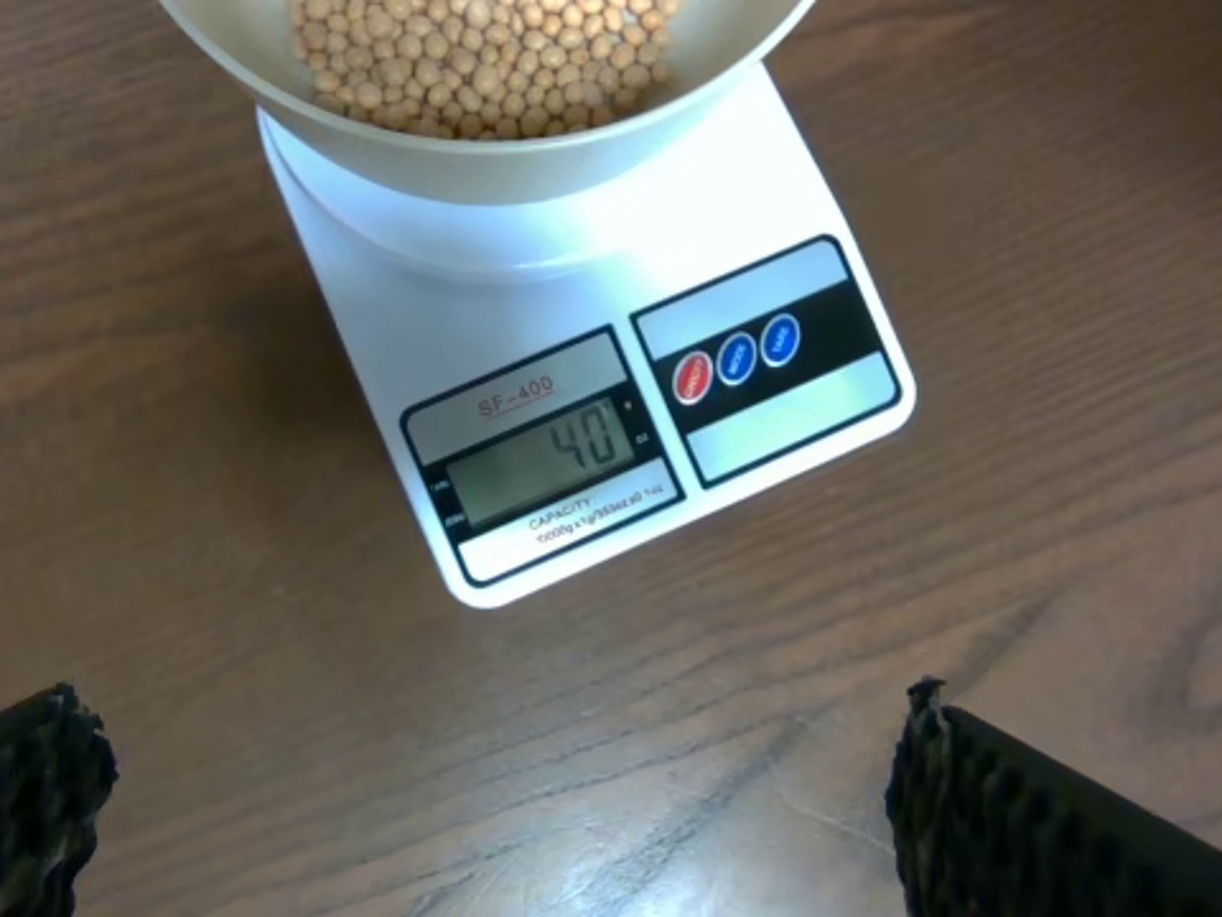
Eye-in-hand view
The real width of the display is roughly 1.9 centimetres.
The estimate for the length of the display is 5.1 centimetres.
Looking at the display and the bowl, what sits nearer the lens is the bowl.
